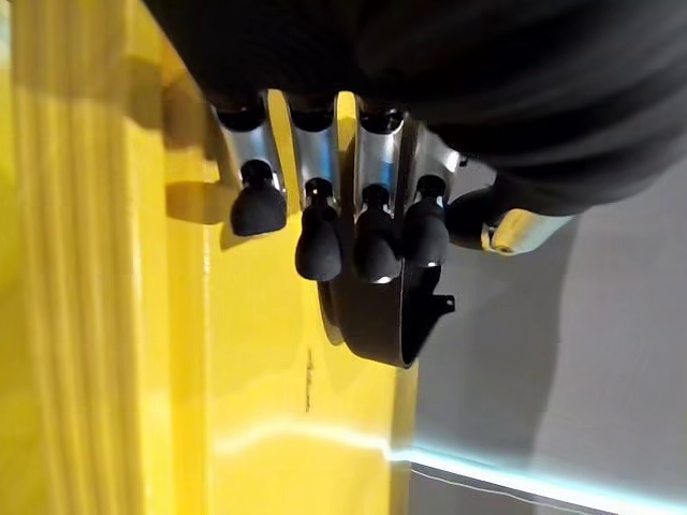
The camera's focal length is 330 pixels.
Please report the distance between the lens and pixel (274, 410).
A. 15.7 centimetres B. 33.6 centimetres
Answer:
A
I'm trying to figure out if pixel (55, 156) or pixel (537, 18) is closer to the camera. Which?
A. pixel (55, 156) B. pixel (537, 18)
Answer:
B
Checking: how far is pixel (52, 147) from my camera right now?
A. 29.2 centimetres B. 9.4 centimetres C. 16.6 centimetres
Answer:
B
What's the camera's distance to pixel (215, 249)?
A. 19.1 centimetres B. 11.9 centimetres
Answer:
B
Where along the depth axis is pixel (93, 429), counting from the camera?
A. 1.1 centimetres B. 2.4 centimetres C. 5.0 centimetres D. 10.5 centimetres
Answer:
D
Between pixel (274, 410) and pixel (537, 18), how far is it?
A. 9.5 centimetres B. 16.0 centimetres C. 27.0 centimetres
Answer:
B
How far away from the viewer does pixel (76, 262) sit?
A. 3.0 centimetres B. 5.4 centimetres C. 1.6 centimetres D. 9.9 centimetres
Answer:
D
